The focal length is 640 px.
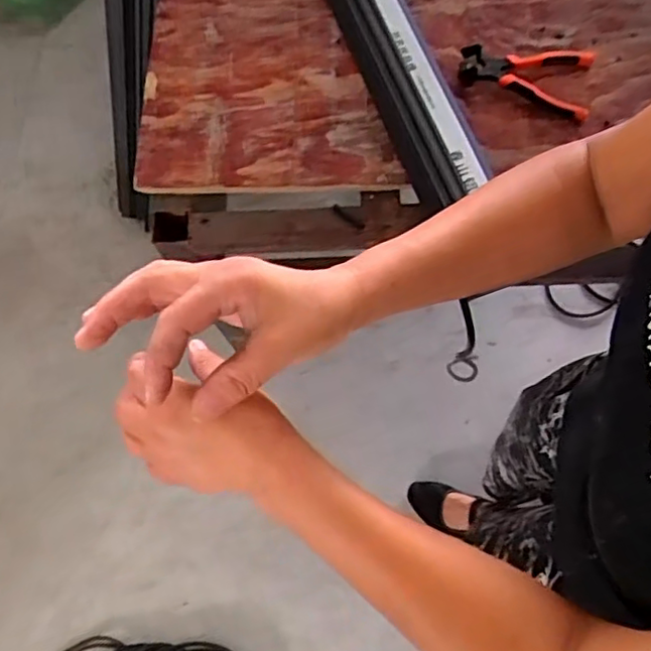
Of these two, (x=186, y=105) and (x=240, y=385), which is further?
(x=186, y=105)

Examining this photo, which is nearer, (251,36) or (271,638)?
(251,36)

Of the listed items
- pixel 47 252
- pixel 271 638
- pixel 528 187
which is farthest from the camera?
pixel 47 252

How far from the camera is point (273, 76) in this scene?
33.98 inches

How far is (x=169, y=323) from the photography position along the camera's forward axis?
1.109ft

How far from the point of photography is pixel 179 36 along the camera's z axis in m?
0.896

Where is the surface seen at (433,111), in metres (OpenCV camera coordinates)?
(0.122, -0.242, 0.726)

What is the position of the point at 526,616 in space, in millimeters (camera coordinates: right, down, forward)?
(111, 161, 355)

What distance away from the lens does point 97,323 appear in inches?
14.06

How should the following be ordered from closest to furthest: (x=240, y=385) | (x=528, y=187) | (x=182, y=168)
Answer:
(x=240, y=385), (x=528, y=187), (x=182, y=168)

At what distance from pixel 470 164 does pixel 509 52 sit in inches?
8.98

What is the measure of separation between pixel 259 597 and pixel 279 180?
92.0 cm

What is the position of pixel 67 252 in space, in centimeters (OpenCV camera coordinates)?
(-64.8, -18.3, 161.0)

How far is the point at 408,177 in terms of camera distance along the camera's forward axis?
2.615 ft

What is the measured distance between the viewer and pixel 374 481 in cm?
137.7

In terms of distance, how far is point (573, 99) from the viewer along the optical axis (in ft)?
2.635

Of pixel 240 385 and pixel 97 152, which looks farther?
pixel 97 152

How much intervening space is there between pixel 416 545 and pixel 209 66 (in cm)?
73.2

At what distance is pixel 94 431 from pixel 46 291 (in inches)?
17.16

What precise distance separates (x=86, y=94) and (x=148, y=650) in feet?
5.053

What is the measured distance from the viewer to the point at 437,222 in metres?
0.429

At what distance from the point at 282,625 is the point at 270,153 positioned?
0.971 metres

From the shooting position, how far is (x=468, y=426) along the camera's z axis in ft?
4.623
